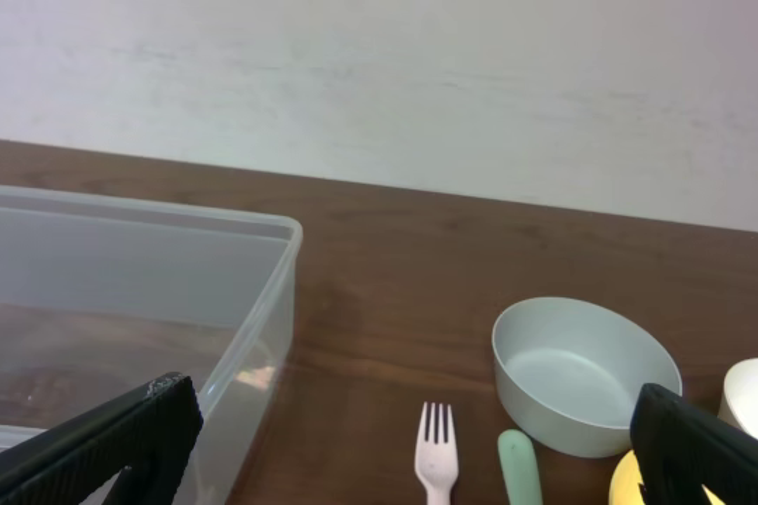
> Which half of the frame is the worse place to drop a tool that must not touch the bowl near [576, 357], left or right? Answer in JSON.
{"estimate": "right"}
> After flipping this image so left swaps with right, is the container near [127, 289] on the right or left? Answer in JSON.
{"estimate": "right"}
